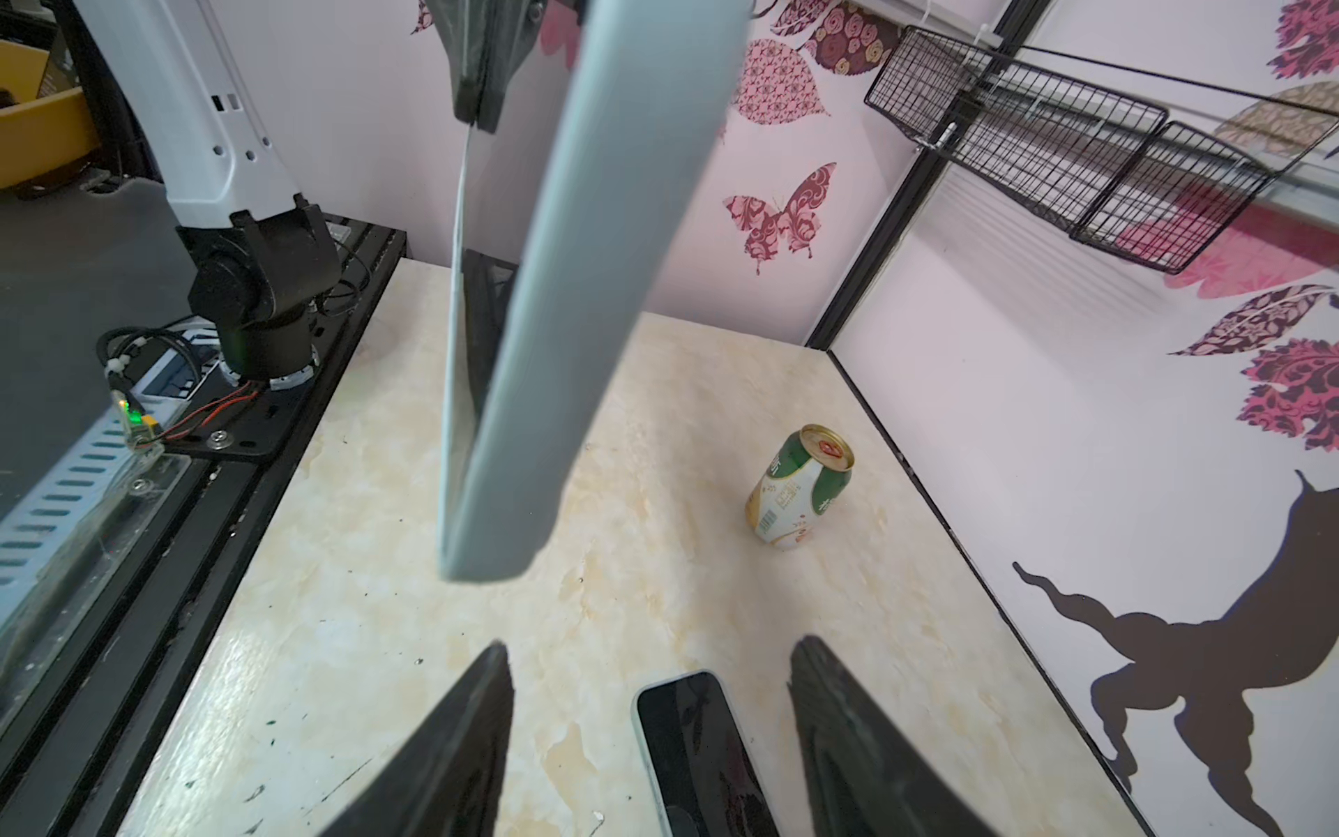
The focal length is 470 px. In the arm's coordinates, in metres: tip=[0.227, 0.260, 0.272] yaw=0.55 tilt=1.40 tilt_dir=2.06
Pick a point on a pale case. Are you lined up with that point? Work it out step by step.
Pale case: at (688, 754)
Spot straight below the gripper: below the image
Offset right in the image ≈ 0.117 m
Offset up in the image ≈ 0.075 m
Image right, in the arm's axes = (cos(yaw), sin(yaw)) = (cos(0.55), sin(0.55)) = (0.853, 0.523)
Image up, in the arm's axes = (-sin(yaw), cos(yaw)) = (-0.523, 0.853)
Move = offset right * image right + offset up * image up = 0.117 * (0.853, 0.523) + 0.075 * (-0.523, 0.853) = (0.061, 0.125) m
Goal = tip + move = (0.227, 0.260) + (0.061, 0.125) = (0.288, 0.385) m
Length of the move = sqrt(0.061^2 + 0.125^2) = 0.139 m
Lined up (within 0.02 m)? 0.139 >= 0.02, so no
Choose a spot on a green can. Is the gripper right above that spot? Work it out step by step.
Green can: at (800, 485)
Spot straight below the gripper: below the image
Offset right in the image ≈ 0.200 m
Offset up in the image ≈ 0.255 m
Image right, in the arm's axes = (cos(yaw), sin(yaw)) = (cos(0.55), sin(0.55)) = (0.853, 0.523)
Image up, in the arm's axes = (-sin(yaw), cos(yaw)) = (-0.523, 0.853)
Move = offset right * image right + offset up * image up = 0.200 * (0.853, 0.523) + 0.255 * (-0.523, 0.853) = (0.037, 0.322) m
Goal = tip + move = (0.227, 0.260) + (0.037, 0.322) = (0.264, 0.582) m
Length of the move = sqrt(0.037^2 + 0.322^2) = 0.324 m
Lined up (within 0.02 m)? 0.324 >= 0.02, so no
